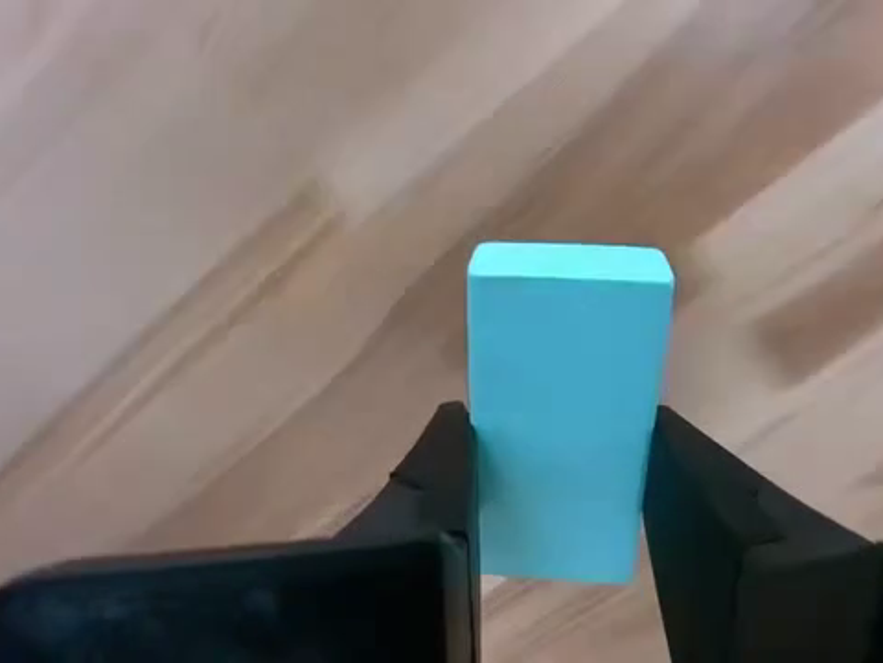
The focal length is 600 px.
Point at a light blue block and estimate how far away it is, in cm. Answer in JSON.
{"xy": [569, 301], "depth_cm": 8.6}
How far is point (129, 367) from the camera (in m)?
0.119
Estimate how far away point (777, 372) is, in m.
0.133
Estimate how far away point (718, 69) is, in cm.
10.8
